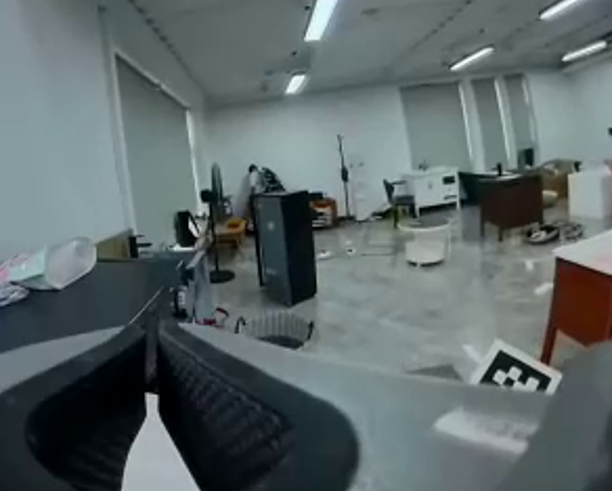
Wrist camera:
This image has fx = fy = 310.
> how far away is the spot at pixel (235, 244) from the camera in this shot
Roughly 4.8 m
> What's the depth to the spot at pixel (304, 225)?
Roughly 3.1 m
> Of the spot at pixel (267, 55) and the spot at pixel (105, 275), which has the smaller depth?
The spot at pixel (105, 275)
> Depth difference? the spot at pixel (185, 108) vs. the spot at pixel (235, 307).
Roughly 1.1 m
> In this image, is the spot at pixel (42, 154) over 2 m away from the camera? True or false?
False
